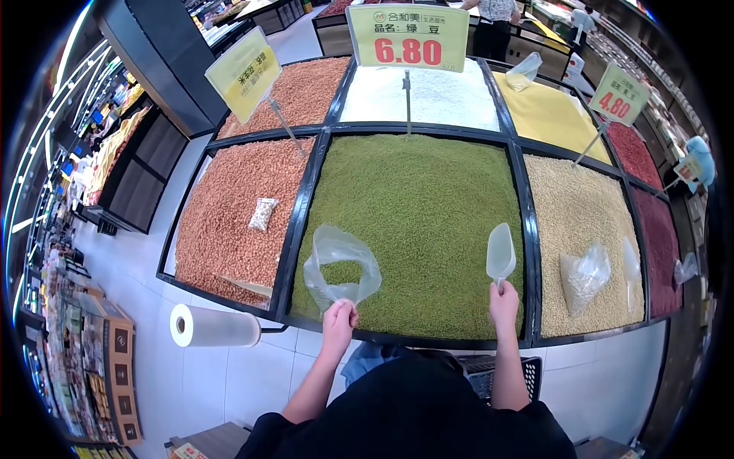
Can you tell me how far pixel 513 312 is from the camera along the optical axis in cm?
44.8

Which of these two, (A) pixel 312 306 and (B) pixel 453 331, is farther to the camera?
(A) pixel 312 306

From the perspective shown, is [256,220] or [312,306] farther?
[256,220]

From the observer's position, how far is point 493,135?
80.2cm

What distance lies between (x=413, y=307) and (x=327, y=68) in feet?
4.37

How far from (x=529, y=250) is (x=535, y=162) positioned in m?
0.42

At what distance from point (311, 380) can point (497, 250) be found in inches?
22.13

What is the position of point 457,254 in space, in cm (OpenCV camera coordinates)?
(26.6, 4.7, 64.5)

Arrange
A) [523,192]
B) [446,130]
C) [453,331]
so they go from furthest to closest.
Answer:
[446,130] > [523,192] > [453,331]

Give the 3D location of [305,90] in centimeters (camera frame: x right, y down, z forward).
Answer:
(-31.7, -77.5, 103.2)

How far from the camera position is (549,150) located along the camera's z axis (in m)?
0.72

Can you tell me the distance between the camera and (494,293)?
0.51 metres

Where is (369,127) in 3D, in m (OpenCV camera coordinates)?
(0.016, -0.457, 0.893)

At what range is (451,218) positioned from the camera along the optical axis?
2.154ft

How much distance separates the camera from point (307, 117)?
3.264 feet

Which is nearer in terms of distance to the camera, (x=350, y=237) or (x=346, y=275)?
(x=350, y=237)

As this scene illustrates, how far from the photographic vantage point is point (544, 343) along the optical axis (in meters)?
0.51

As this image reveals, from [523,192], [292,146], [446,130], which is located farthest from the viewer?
[292,146]

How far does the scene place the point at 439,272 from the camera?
2.068ft

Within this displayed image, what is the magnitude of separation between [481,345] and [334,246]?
1.680ft

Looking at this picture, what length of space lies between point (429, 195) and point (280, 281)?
0.52 meters

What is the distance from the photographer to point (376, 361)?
2.070 feet

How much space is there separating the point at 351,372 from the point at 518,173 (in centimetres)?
88.2
